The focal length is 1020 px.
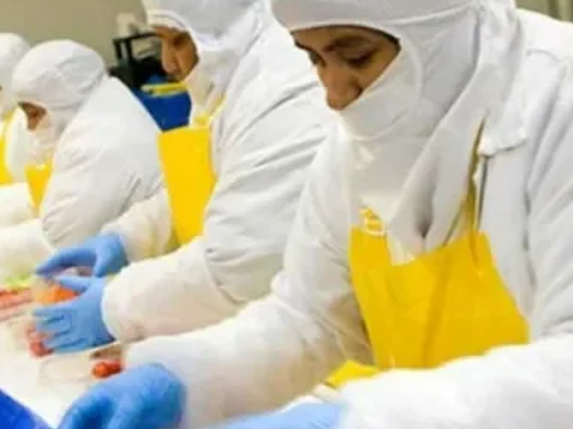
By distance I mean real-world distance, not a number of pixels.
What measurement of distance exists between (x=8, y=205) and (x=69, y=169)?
2.55 feet

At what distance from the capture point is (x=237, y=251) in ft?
6.56

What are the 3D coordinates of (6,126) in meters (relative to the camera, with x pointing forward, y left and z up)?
(4.44, 1.24, 0.39)

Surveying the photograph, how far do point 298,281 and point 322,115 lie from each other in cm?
55

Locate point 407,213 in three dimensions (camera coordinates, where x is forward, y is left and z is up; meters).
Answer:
(1.28, -0.15, 0.00)

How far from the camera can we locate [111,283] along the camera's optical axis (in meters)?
2.11

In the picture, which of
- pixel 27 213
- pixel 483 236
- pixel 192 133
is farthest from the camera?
pixel 27 213

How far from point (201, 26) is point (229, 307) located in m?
0.61

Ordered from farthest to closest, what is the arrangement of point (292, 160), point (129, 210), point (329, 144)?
point (129, 210) > point (292, 160) > point (329, 144)

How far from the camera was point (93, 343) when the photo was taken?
208cm

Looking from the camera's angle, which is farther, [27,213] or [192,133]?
[27,213]

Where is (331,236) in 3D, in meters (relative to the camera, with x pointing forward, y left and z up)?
(1.48, -0.06, -0.03)

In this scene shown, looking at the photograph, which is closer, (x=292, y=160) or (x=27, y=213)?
(x=292, y=160)

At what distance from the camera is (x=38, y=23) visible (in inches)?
268

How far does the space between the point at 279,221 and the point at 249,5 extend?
0.53 meters

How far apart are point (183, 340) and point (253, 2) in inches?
39.1

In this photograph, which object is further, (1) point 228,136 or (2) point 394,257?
(1) point 228,136

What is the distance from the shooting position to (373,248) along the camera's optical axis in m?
1.37

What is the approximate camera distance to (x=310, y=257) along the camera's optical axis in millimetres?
1515

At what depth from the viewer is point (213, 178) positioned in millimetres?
2405

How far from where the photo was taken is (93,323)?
2065 mm

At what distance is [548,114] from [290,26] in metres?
0.32

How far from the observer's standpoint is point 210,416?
1465 millimetres
